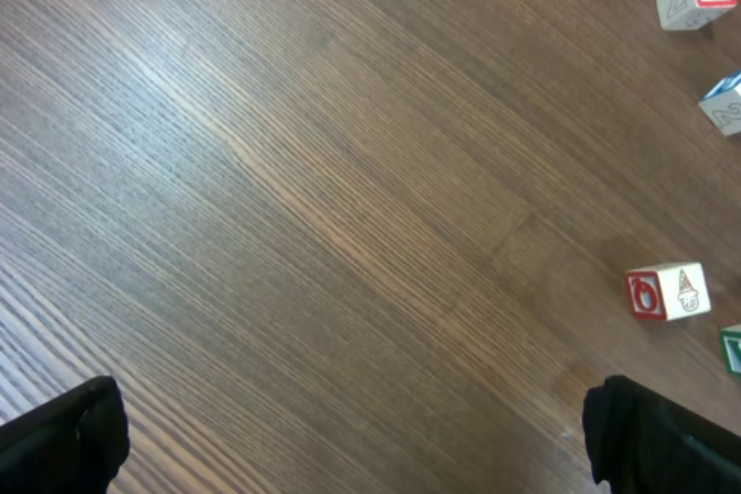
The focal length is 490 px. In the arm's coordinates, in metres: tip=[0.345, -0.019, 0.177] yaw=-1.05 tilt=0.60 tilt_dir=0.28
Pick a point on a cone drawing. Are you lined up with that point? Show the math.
Cone drawing: at (687, 285)
Going straight down, the gripper lands at: (308, 330)
Error right in the image ≈ 0.219 m
Error up in the image ≈ 0.026 m
Image right, in the arm's axes = (cos(yaw), sin(yaw)) = (cos(-1.05), sin(-1.05)) = (0.498, -0.867)
Image up, in the arm's axes = (-sin(yaw), cos(yaw)) = (0.867, 0.498)
Move = error right × image right + error up × image up = 0.219 × (0.498, -0.867) + 0.026 × (0.867, 0.498) = (0.132, -0.177) m
New position = tip + move = (0.345, -0.019) + (0.132, -0.177) = (0.477, -0.196) m
Length of the move = √(0.132² + (-0.177)²) = 0.221 m
Lined up (within 0.02 m)? 0.221 ≥ 0.02, so no
